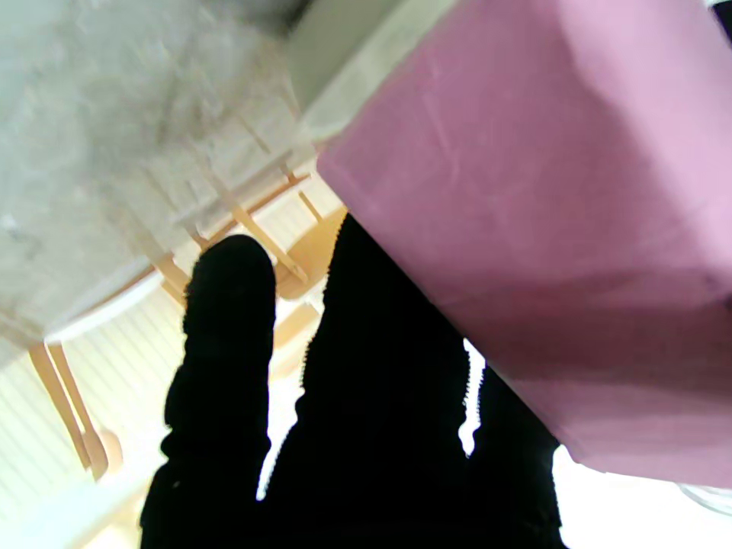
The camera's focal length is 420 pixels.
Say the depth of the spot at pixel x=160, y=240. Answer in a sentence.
From where the picture was taken, the spot at pixel x=160, y=240 is about 40.7 centimeters away.
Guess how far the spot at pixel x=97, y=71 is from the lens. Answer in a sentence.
In camera coordinates, the spot at pixel x=97, y=71 has a depth of 15.9 centimeters.
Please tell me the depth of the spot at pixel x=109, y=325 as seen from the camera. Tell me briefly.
The depth of the spot at pixel x=109, y=325 is 45.7 centimeters.
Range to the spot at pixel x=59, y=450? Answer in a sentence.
The distance between the lens and the spot at pixel x=59, y=450 is 41.7 centimeters.
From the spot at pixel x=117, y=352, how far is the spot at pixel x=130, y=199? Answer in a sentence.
The 3D distance between the spot at pixel x=117, y=352 and the spot at pixel x=130, y=199 comes to 24.0 centimeters.
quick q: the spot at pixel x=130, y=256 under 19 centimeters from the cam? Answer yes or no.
No
